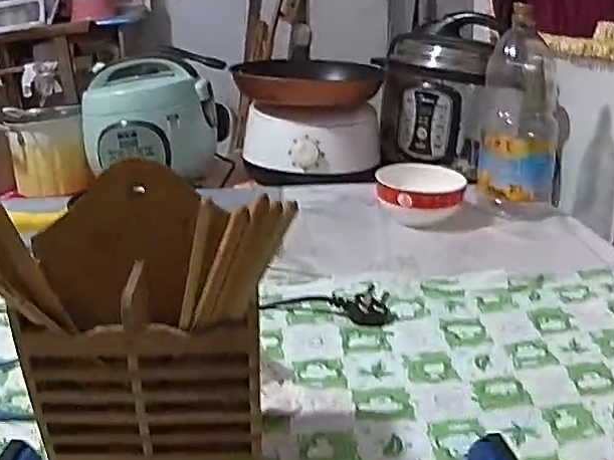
The white bowl has a width of 0.111 meters.
By my estimate, the bottle at [519, 139] is 0.756 meters from the camera.
The range from the camera to the white bowl is 0.740 meters.
